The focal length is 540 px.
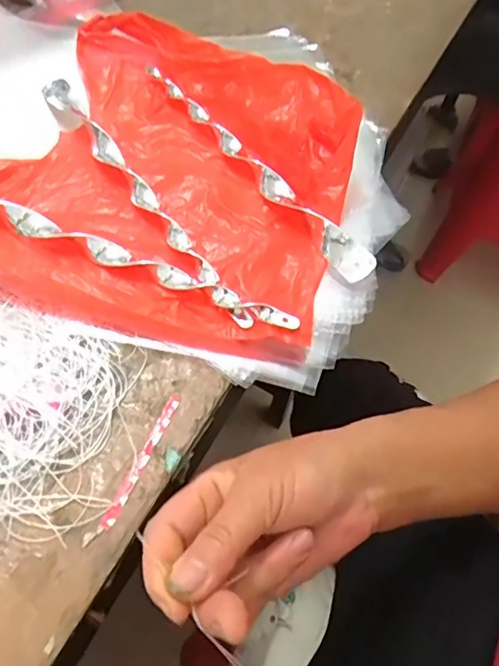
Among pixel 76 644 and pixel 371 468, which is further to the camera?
pixel 76 644

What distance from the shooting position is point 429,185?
1.633 m

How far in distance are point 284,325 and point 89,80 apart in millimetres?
305

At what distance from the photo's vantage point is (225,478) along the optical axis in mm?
268

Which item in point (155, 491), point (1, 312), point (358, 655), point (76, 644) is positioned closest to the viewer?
point (155, 491)

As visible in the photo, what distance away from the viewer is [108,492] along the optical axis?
0.990 ft

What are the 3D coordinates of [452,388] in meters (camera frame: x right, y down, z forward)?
(0.687, 0.187, 1.818)

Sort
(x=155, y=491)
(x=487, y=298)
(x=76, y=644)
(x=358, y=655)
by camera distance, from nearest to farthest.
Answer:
(x=155, y=491) → (x=358, y=655) → (x=76, y=644) → (x=487, y=298)

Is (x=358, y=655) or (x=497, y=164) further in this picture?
(x=497, y=164)

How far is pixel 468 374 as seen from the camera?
1773mm

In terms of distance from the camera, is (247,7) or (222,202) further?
(247,7)

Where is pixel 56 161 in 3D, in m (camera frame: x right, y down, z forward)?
(-0.152, -0.135, 0.424)

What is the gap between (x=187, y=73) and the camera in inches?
19.31

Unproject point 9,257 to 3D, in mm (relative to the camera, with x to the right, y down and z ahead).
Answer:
(-158, -49, 355)

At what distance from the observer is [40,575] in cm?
27.7

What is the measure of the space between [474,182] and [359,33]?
2.130 ft

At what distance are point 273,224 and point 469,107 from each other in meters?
1.738

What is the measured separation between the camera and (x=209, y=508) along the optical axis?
0.261m

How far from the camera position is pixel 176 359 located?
35.0cm

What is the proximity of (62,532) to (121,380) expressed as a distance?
0.306 ft

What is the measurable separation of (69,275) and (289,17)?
436 millimetres

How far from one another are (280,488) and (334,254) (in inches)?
7.36

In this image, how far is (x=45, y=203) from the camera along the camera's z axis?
39.7cm
